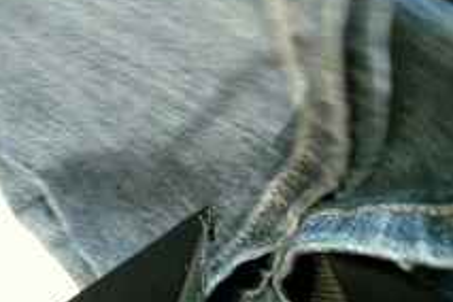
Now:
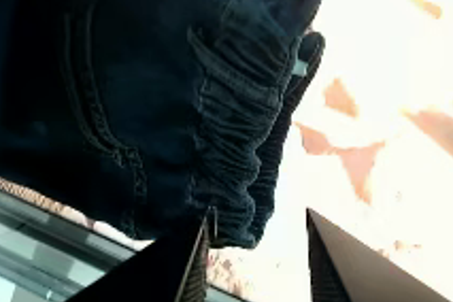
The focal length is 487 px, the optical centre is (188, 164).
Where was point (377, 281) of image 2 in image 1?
on the gripper
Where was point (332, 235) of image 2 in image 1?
on the gripper
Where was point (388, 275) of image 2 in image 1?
on the gripper
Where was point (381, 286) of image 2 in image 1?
on the gripper
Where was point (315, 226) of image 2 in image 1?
on the gripper
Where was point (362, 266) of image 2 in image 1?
on the gripper
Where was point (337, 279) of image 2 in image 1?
on the gripper
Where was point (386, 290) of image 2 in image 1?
on the gripper
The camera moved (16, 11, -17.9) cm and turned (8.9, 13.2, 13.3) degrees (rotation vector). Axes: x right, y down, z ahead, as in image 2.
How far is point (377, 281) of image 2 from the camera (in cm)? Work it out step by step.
Same point in image 1: it moves with the camera, so can't triangulate
Depth by eye ~ 10.9 cm
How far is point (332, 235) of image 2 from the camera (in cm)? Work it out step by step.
Same point in image 1: it moves with the camera, so can't triangulate
Depth by eye ~ 13.9 cm
